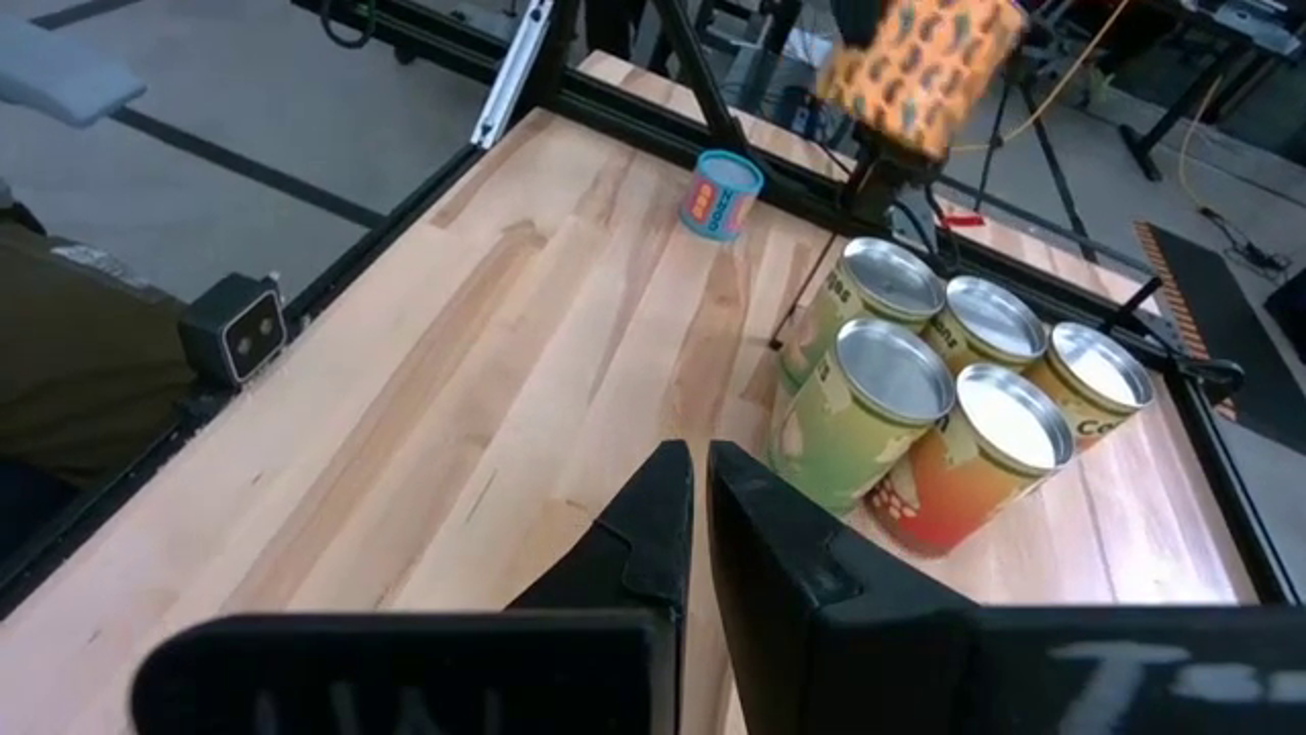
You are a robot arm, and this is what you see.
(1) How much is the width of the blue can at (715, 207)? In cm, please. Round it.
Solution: 6 centimeters
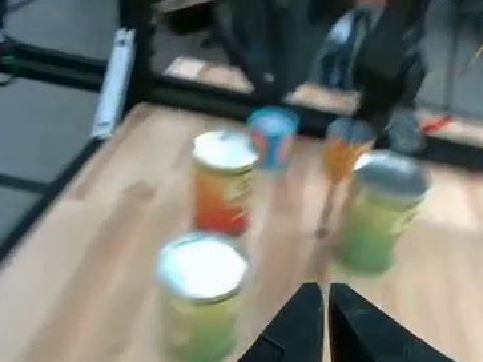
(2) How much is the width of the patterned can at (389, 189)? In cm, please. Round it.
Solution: 6 centimeters
